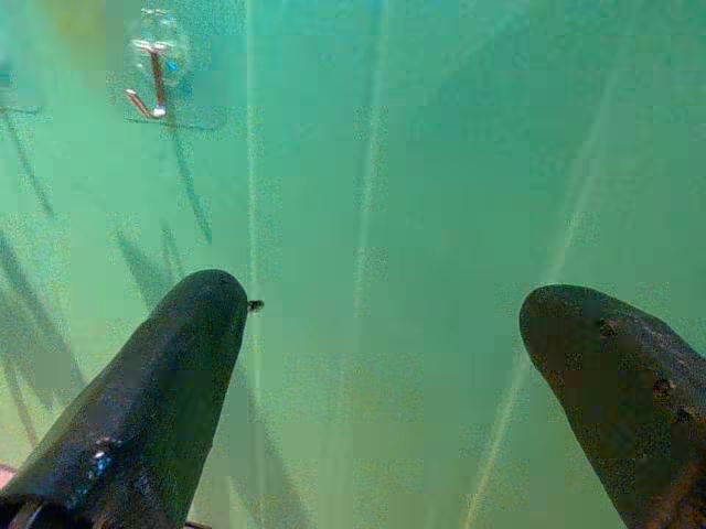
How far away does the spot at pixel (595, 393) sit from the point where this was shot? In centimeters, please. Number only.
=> 7.8
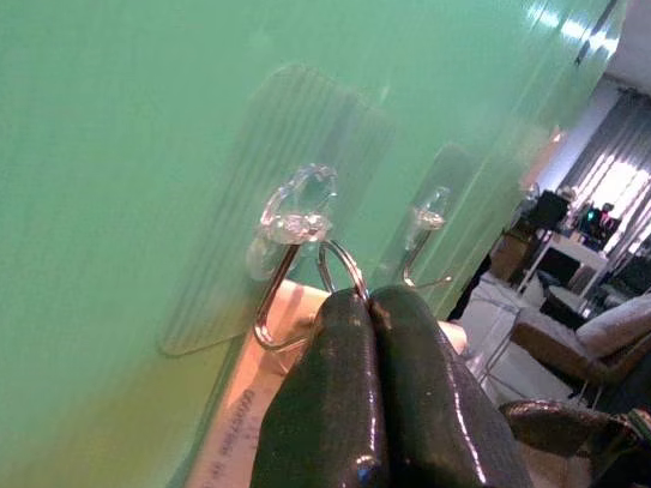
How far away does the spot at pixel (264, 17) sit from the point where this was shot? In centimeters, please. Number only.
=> 7.0
